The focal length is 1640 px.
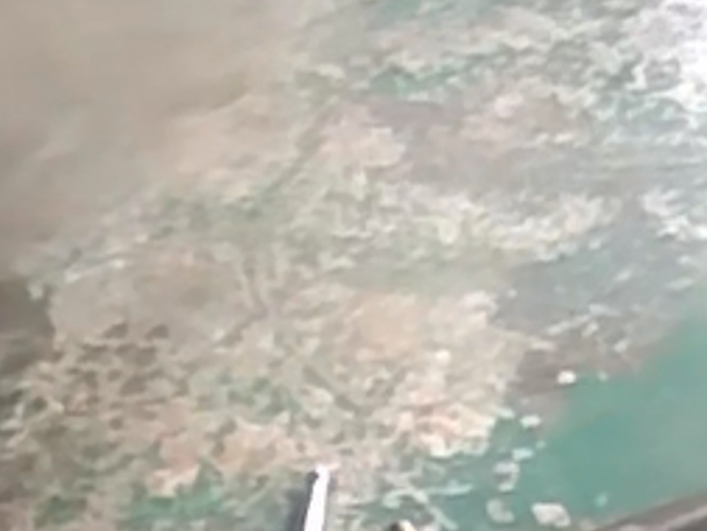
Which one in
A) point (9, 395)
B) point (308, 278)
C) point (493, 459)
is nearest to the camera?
point (493, 459)

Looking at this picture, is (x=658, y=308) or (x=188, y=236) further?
(x=188, y=236)

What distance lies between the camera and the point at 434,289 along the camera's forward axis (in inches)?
40.10

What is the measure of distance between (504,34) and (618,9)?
10.2cm

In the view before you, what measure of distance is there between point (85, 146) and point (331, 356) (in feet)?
1.291

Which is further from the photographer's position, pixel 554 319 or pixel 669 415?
pixel 554 319

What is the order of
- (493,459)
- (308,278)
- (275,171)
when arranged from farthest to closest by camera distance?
(275,171) → (308,278) → (493,459)

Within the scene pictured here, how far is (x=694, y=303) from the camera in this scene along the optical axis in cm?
96.5

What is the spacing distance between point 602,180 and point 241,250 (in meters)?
0.253

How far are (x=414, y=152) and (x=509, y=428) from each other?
13.98 inches

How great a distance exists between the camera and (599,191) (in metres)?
1.106

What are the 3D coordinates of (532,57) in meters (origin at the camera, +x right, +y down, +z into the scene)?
(0.145, -0.169, 1.323)

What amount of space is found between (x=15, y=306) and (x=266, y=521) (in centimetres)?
28.8

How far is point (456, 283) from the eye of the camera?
1024 millimetres

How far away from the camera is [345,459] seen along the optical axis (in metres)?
0.869

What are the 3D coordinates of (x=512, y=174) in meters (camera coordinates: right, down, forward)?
(0.111, -0.063, 1.139)

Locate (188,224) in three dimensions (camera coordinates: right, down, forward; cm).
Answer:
(-11.2, -2.8, 112.3)

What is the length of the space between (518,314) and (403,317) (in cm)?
6.9

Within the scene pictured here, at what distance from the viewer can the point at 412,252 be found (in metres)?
1.059

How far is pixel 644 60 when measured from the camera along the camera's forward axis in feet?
4.248

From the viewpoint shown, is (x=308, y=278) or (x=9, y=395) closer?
(x=9, y=395)

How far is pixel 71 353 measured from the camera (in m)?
0.977

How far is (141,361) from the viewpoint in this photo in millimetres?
969
